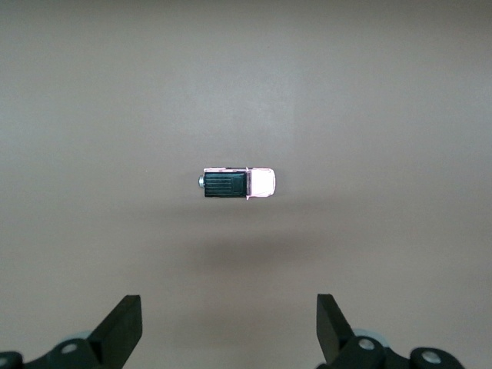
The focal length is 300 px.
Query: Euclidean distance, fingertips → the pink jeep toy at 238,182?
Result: 341 mm
